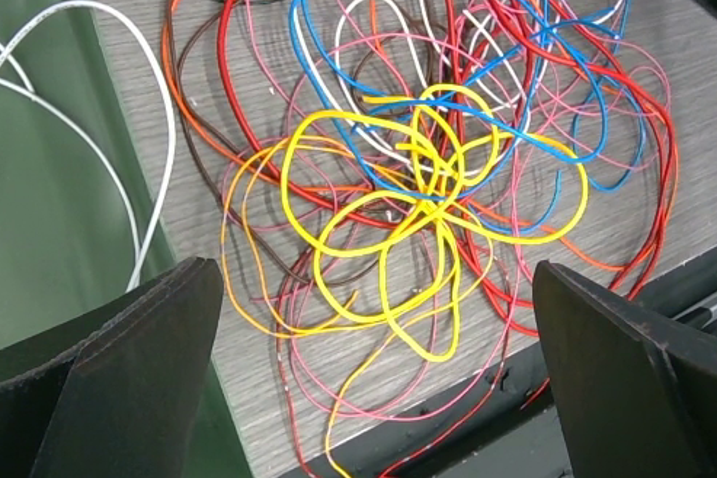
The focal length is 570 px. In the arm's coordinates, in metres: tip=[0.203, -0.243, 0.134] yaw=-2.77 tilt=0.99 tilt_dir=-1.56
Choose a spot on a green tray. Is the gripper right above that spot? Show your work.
Green tray: at (45, 253)
Going straight down, the gripper lands at: (250, 250)
Error right in the picture ≈ -0.078 m
Error up in the picture ≈ 0.000 m
Picture right, in the arm's axes = (cos(yaw), sin(yaw)) = (cos(-2.77), sin(-2.77)) = (-0.932, -0.363)
Picture up, in the arm's axes = (-sin(yaw), cos(yaw)) = (0.363, -0.932)
Move = error right * picture right + error up * picture up = -0.078 * (-0.932, -0.363) + 0.000 * (0.363, -0.932) = (0.073, 0.028) m
New position = tip + move = (0.203, -0.243) + (0.073, 0.028) = (0.276, -0.215) m
Distance to move = sqrt(0.073^2 + 0.028^2) = 0.078 m
Lined up (within 0.02 m)? 0.078 >= 0.02, so no
